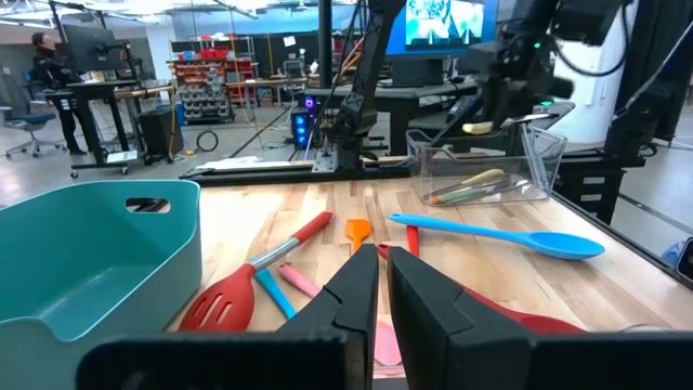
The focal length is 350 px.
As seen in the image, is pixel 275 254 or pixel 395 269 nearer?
pixel 395 269

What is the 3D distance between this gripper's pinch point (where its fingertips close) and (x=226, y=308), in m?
0.29

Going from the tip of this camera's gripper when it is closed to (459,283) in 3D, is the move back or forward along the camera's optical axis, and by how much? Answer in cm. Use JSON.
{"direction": "forward", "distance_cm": 31.6}

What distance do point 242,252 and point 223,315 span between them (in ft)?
0.57

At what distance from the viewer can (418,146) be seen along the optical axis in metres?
0.63

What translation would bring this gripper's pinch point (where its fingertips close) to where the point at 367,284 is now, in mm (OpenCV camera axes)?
(-6, 0, -31)

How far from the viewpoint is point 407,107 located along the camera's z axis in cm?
111.1

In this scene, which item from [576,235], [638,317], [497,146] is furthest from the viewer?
[497,146]

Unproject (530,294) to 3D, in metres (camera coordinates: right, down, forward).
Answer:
(0.208, 0.111, 0.401)

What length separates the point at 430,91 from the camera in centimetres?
114.6

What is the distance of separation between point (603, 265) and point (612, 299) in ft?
0.24

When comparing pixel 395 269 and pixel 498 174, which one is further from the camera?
pixel 498 174

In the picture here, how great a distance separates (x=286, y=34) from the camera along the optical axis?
473.9cm

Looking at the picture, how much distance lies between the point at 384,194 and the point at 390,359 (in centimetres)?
40.2

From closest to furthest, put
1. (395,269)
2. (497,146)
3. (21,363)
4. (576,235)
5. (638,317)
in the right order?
(395,269) → (21,363) → (638,317) → (576,235) → (497,146)

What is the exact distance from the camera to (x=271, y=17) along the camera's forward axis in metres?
4.74

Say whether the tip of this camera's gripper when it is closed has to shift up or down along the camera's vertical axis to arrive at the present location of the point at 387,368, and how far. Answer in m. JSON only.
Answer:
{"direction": "down", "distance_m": 0.132}

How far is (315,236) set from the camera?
0.55m

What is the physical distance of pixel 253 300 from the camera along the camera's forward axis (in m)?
0.37

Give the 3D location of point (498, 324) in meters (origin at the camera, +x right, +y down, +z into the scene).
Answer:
(0.026, 0.022, 0.060)

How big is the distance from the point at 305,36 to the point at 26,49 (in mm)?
3176

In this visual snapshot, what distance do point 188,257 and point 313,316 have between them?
35.3 cm

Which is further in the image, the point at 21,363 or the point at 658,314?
the point at 658,314

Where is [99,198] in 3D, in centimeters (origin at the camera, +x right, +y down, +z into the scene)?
(-32.1, 0.1, 44.5)

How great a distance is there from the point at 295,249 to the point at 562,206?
0.47 meters

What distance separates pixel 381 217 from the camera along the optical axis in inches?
23.58

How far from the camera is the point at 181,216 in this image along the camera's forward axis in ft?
1.43
